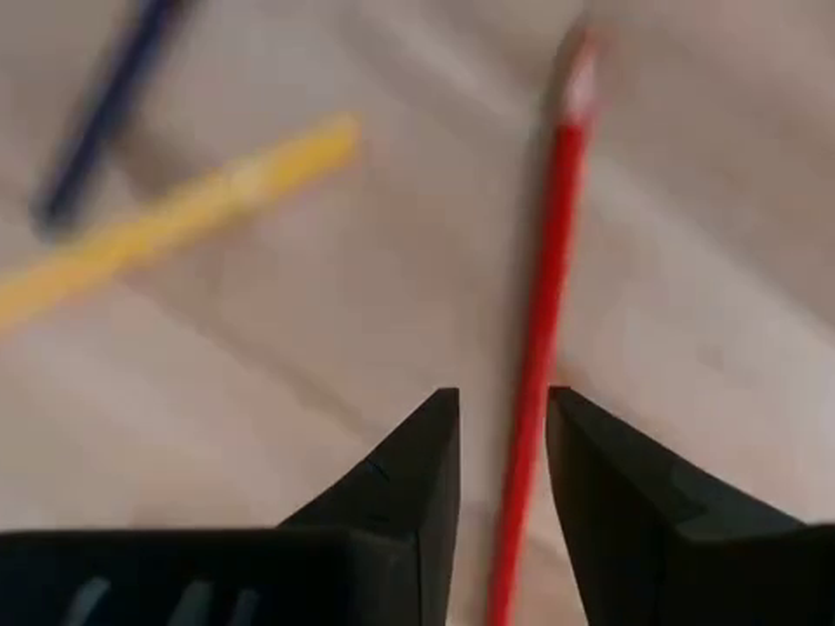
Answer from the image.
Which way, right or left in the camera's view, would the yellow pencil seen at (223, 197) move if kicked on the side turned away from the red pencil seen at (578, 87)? right
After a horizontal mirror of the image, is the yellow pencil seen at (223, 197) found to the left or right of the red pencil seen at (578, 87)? right
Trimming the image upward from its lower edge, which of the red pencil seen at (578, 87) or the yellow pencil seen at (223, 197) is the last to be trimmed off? the red pencil
